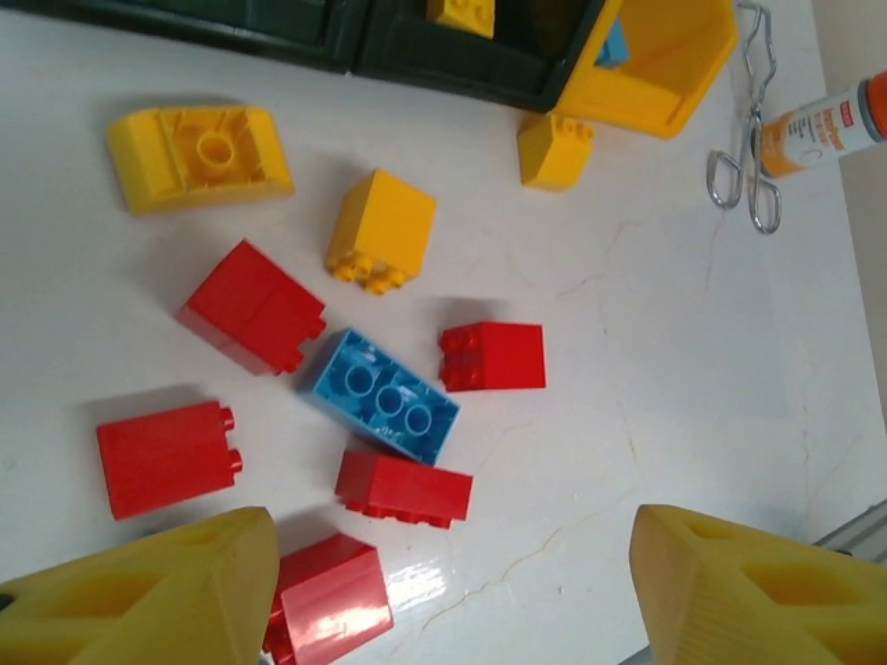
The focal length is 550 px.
Between the light blue brick at (355, 381) and the small yellow brick at (556, 142), which would max() with key set to pixel x return, the small yellow brick at (556, 142) or the light blue brick at (355, 381)? The small yellow brick
Treated as a south-up map, would the light blue brick at (355, 381) lie to the south of the small yellow brick at (556, 142)? No
After a horizontal mirror of the image, is the small yellow brick at (556, 142) found to the right or left of the light blue brick at (355, 381)? Left
